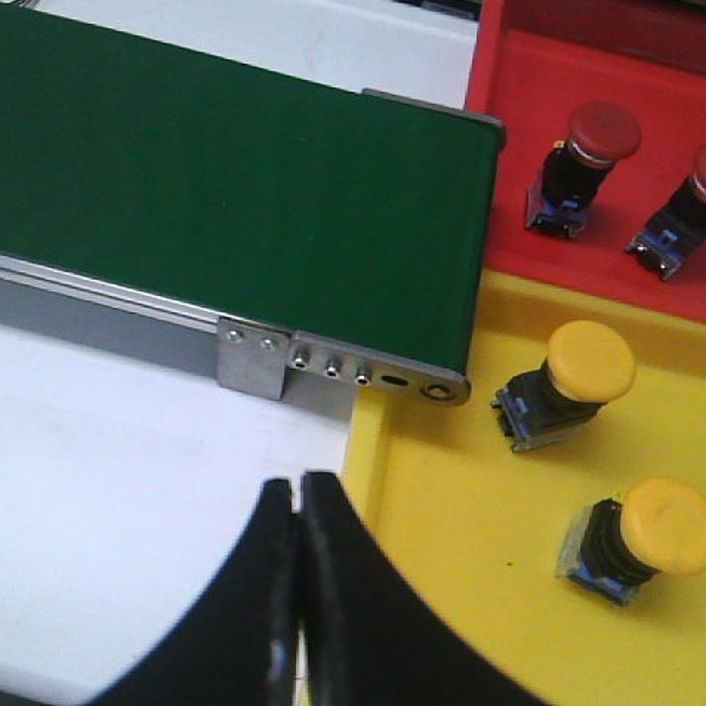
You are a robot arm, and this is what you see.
Query: What's the minimum gripper opening that fits around the red cap seen at x=604, y=129?
Result: 3.5 cm
Query: Which is nearer to the camera, would you say: the red tray seen at x=690, y=70 or the yellow tray seen at x=469, y=514?
Result: the yellow tray
Query: Please tell me the depth of the red cap seen at x=604, y=129 as seen from the camera.
Result: 37.5 cm
Query: Length of the straight line joining the red tray seen at x=690, y=70 and the red cap seen at x=604, y=129?
Result: 20.2 cm
